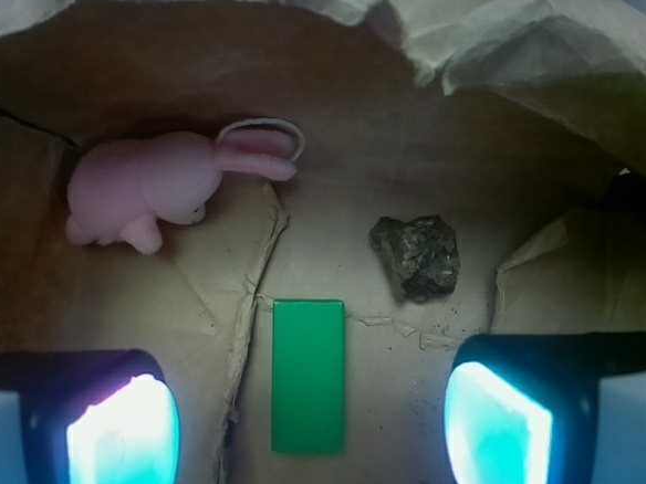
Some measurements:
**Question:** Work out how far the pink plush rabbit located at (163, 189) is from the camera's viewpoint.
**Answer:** 0.139 meters.

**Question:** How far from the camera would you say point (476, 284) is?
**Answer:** 0.168 meters.

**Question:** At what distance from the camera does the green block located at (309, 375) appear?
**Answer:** 0.156 meters.

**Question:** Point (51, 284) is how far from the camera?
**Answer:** 0.160 meters.

